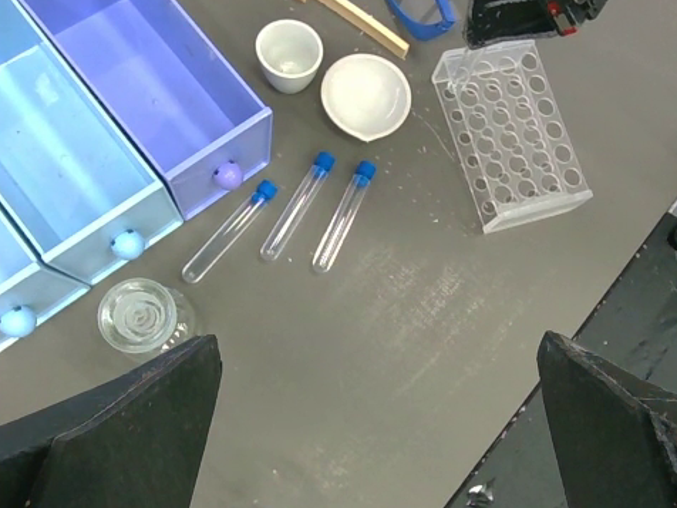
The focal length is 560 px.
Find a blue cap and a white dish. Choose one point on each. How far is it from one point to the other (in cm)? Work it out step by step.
Blue cap: at (266, 191), depth ≈ 38.6 cm
White dish: at (367, 98), depth ≈ 40.9 cm
Difference in the image plane ≈ 10.0 cm
Depth difference = 40.9 - 38.6 = 2.3 cm
Distance = √(difference in the image plane² + depth difference²) = √(10.0² + 2.3²) = 10.3 cm
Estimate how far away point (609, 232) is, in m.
0.438
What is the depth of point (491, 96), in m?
0.443
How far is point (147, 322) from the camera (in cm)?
28.4
